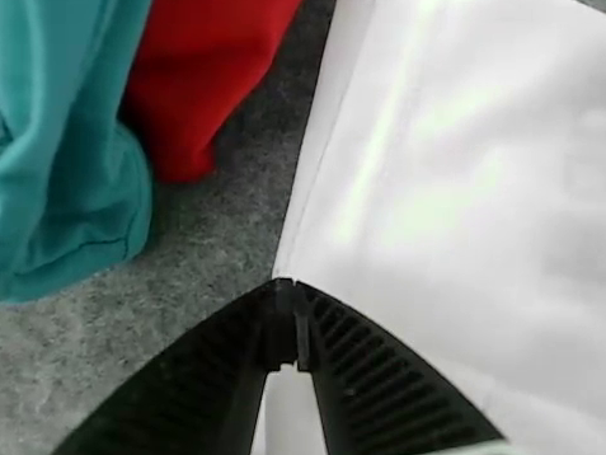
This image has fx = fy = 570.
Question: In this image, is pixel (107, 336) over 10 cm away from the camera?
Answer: Yep.

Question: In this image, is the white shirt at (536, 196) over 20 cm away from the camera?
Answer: Nope.

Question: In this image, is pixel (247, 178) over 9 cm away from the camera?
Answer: Yep.

